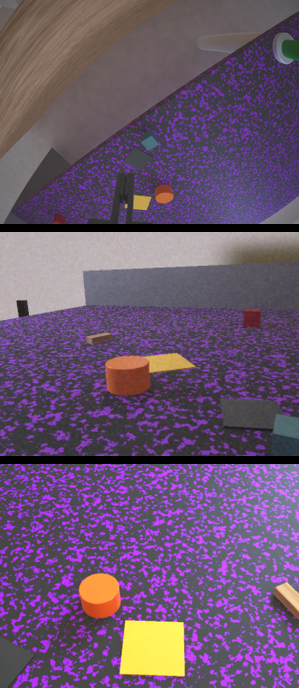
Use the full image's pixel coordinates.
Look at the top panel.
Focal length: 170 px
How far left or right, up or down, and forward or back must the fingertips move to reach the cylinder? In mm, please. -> Right by 78 millimeters / down by 323 millimeters / forward by 252 millimeters
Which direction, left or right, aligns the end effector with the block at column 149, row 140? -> Right
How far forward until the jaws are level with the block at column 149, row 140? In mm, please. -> 255 millimeters
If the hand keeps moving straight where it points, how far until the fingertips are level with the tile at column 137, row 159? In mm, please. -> 284 millimeters
